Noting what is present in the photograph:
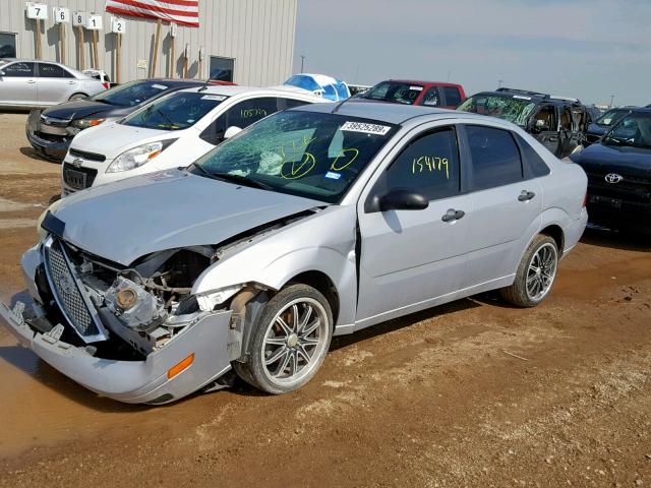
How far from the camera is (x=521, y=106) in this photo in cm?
1316

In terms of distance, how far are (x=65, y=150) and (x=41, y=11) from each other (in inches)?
500

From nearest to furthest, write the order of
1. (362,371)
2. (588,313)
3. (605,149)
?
(362,371) → (588,313) → (605,149)

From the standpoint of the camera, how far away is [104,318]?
371cm

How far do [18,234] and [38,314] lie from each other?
11.8 feet

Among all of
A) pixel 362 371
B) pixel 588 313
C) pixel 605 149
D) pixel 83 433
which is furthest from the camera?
pixel 605 149

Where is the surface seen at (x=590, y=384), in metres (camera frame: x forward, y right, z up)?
(4.75, 1.89, -1.01)

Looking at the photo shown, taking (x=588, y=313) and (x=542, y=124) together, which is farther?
(x=542, y=124)

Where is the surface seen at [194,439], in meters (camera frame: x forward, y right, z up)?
(3.60, -0.71, -1.06)

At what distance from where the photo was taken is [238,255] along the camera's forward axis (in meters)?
3.71

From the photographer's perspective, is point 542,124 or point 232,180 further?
point 542,124

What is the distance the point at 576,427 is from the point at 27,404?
328 centimetres

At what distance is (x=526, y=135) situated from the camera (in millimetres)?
6062

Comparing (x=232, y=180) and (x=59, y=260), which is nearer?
(x=59, y=260)

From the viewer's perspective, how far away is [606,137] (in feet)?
34.7

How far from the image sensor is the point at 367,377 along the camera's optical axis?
454 centimetres

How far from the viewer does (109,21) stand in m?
23.8

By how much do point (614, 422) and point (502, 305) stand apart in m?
2.22

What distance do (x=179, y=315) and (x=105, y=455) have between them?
2.62 ft

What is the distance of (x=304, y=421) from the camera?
3.88 metres

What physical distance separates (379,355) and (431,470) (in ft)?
4.84

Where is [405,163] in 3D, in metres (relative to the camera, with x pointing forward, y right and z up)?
(4.77, 0.57, 0.58)

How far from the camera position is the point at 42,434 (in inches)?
139
